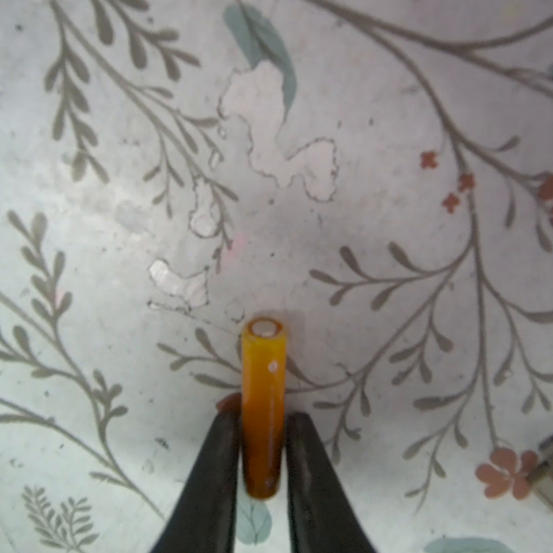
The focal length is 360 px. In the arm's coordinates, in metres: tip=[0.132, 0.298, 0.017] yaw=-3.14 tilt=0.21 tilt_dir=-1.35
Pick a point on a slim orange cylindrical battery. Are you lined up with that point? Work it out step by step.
Slim orange cylindrical battery: at (263, 378)
Spot straight below the gripper: (259, 435)
Error right in the picture ≈ 0.002 m
Error up in the picture ≈ 0.020 m
Picture right, in the arm's axes = (cos(yaw), sin(yaw)) = (cos(-3.14), sin(-3.14)) = (-1.000, -0.002)
Picture up, in the arm's axes = (-sin(yaw), cos(yaw)) = (0.002, -1.000)
Move = error right * picture right + error up * picture up = 0.002 * (-1.000, -0.002) + 0.020 * (0.002, -1.000) = (-0.002, -0.020) m
New position = tip + move = (0.132, 0.298) + (-0.002, -0.020) = (0.130, 0.278) m
Length of the move = sqrt((-0.002)^2 + (-0.020)^2) = 0.02010 m
Lined up (within 0.02 m)? 0.02010 >= 0.02, so no
